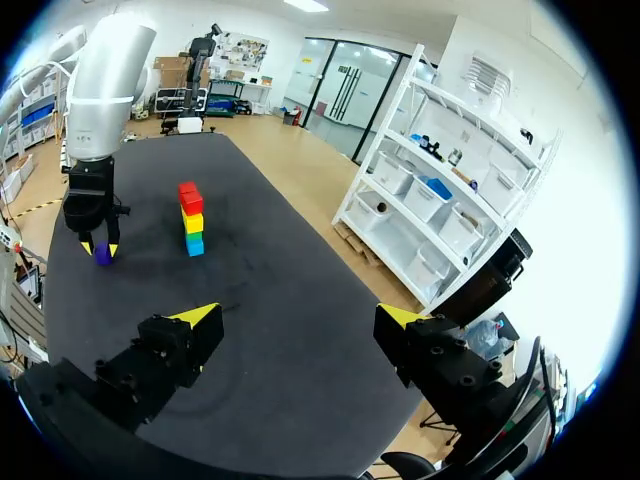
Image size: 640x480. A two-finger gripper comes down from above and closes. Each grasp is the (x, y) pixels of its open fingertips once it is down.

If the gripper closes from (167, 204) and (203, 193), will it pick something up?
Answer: Yes

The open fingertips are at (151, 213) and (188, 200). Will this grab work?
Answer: No

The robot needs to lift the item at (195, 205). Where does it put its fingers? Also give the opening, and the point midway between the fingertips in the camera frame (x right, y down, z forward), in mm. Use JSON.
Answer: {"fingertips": [[177, 210], [203, 205]], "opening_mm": 52, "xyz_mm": [-209, -45, 340]}

